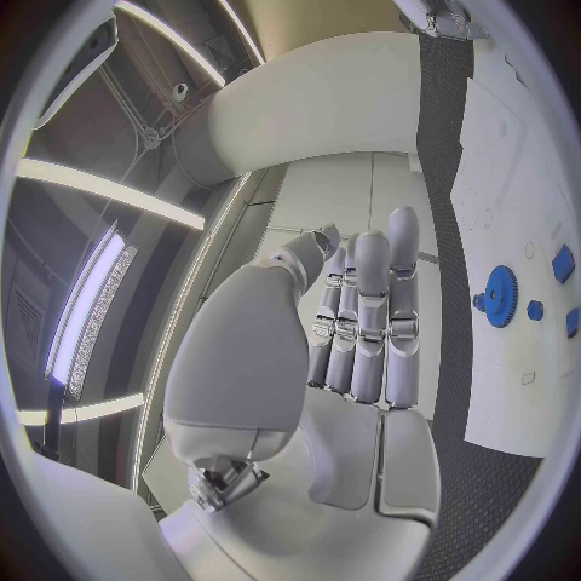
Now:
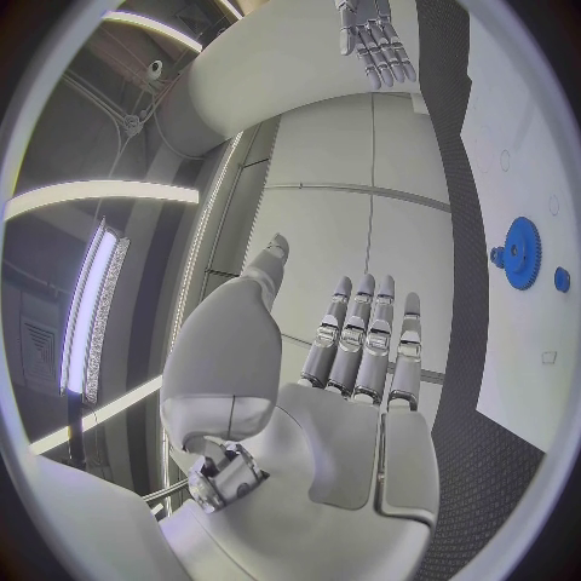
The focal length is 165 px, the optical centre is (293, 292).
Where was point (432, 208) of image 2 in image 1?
[422, 260]
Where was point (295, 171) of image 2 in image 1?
[298, 216]
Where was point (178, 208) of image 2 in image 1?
[182, 231]
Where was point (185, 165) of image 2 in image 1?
[194, 191]
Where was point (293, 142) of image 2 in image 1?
[297, 189]
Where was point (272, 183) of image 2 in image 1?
[275, 225]
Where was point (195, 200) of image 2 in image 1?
[200, 226]
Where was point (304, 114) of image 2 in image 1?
[310, 164]
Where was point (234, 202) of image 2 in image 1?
[235, 237]
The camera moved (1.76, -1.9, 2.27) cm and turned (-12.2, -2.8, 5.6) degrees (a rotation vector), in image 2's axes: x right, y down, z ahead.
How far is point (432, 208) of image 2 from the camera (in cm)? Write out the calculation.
In image 1: (422, 260)
Lens distortion: too large to triangulate
Depth by eye ≈ 76.9 cm
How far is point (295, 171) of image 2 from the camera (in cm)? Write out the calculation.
In image 1: (298, 216)
Lens distortion: too large to triangulate
Depth by eye ≈ 113.1 cm
